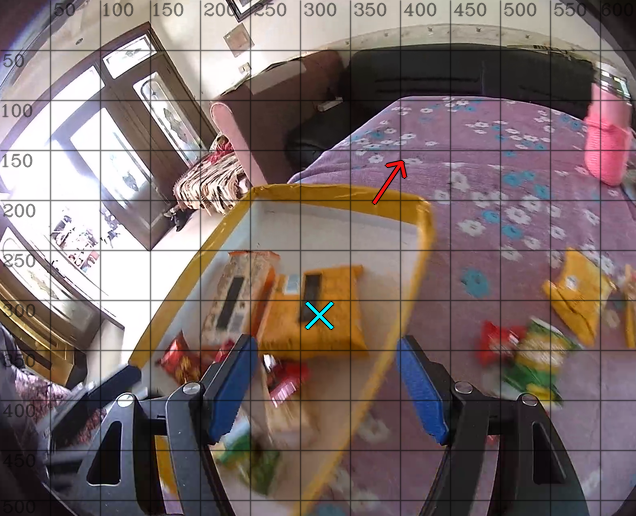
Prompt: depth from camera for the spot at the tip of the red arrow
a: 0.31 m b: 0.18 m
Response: a

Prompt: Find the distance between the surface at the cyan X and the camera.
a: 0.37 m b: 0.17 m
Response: b

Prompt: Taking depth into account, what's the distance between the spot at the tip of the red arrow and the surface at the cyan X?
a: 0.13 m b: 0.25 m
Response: b

